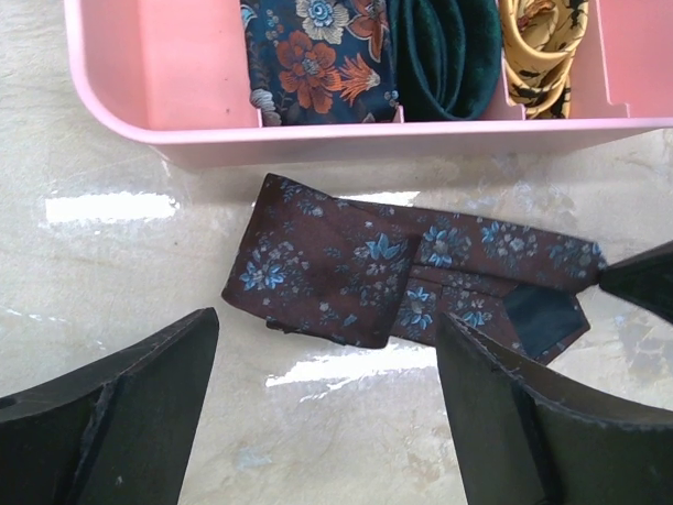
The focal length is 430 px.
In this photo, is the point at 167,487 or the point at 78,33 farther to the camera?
the point at 78,33

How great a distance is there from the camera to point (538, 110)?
0.224 metres

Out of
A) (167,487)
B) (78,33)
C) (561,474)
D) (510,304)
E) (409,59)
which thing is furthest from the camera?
(510,304)

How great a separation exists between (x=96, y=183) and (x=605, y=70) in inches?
10.83

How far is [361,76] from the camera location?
18.6cm

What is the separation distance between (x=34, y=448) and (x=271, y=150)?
156mm

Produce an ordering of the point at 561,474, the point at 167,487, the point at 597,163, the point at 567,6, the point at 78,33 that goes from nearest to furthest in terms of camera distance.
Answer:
the point at 561,474, the point at 167,487, the point at 78,33, the point at 567,6, the point at 597,163

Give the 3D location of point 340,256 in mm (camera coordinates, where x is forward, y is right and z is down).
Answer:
(198, 2, 2)

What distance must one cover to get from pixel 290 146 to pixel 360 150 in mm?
44

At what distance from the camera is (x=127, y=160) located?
0.235 metres

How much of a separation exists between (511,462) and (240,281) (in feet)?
0.480

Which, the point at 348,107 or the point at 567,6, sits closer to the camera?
the point at 348,107

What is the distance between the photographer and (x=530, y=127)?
189mm

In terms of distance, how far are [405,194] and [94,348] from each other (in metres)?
0.196

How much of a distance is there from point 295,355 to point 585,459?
0.201 meters

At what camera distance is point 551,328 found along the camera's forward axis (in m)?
0.273

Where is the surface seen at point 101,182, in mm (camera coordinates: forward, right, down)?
(232, -126, -38)

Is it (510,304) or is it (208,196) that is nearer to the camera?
(208,196)

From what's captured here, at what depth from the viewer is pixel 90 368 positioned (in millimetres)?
95

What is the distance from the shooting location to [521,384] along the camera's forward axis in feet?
0.277

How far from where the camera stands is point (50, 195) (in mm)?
227

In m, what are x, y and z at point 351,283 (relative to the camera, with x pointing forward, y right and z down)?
(0.198, 0.007, 0.014)

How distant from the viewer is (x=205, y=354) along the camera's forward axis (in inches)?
5.57
